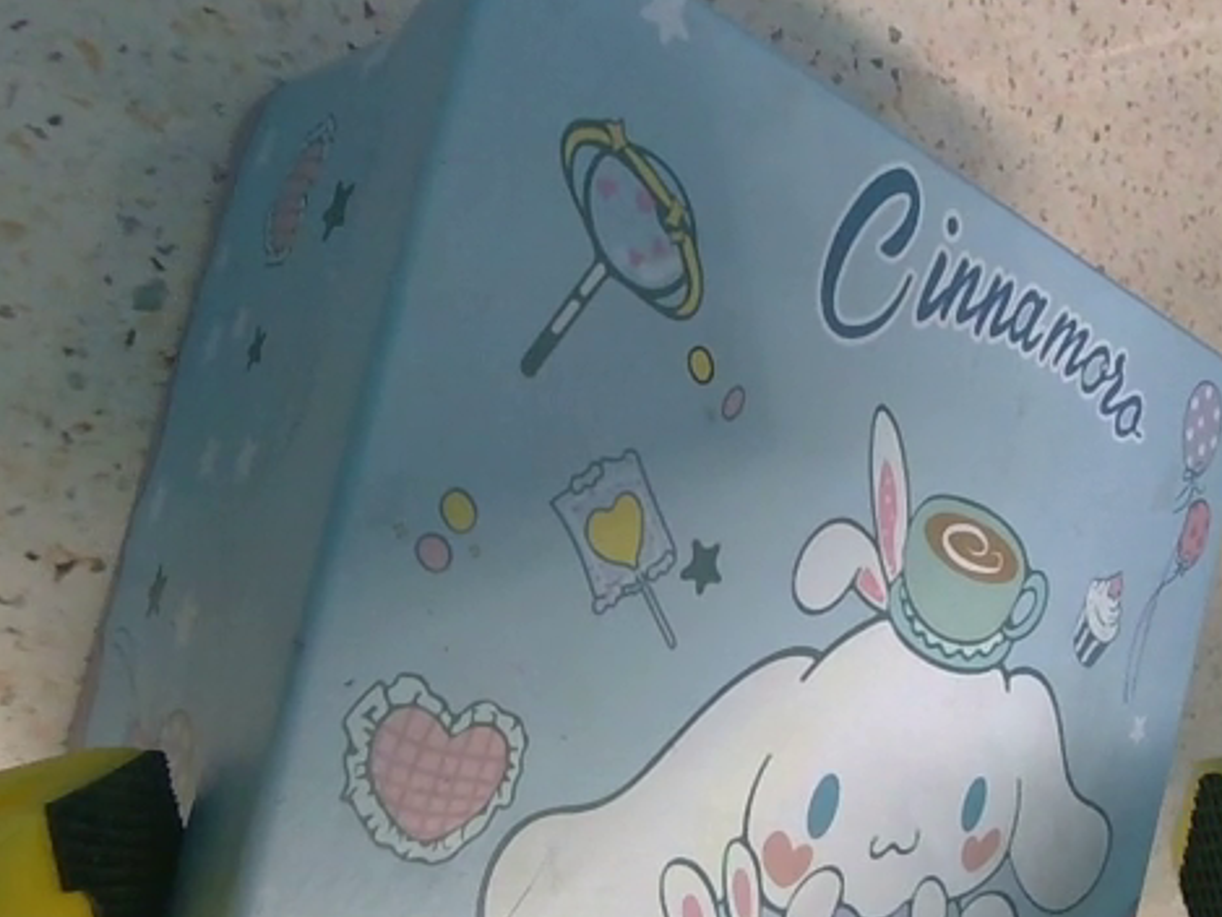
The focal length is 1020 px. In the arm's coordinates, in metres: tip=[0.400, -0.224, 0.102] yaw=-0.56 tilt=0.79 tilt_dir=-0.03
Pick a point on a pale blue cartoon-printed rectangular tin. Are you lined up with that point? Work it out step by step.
Pale blue cartoon-printed rectangular tin: at (670, 553)
Spot straight below the gripper: (587, 760)
Gap right in the image: about 0.012 m
Gap up in the image: about 0.020 m
Image right, in the arm's axes = (cos(yaw), sin(yaw)) = (cos(-0.56), sin(-0.56)) = (0.847, -0.531)
Image up, in the arm's axes = (-sin(yaw), cos(yaw)) = (0.531, 0.847)
Move = gap right * image right + gap up * image up = 0.012 * (0.847, -0.531) + 0.020 * (0.531, 0.847) = (0.021, 0.011) m
Goal = tip + move = (0.400, -0.224) + (0.021, 0.011) = (0.421, -0.213) m
Distance to move = sqrt(0.021^2 + 0.011^2) = 0.024 m
Lined up (within 0.02 m)? 0.024 >= 0.02, so no
